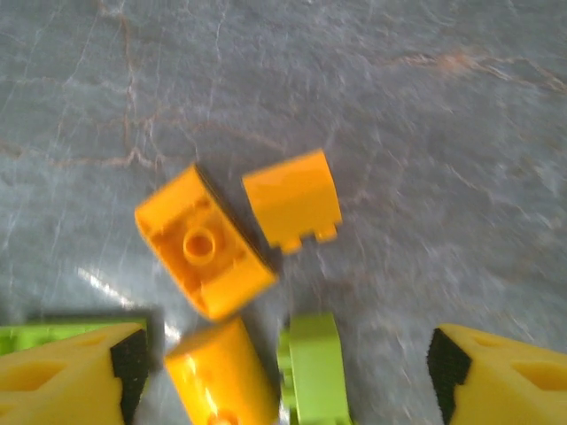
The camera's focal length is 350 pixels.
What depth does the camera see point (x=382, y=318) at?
15.9 cm

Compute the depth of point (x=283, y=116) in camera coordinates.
15.7 cm

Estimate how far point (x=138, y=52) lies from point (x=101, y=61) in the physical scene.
1.8 cm

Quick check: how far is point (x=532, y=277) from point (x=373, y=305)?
7.3 cm

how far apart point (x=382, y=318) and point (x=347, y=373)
3.0 cm

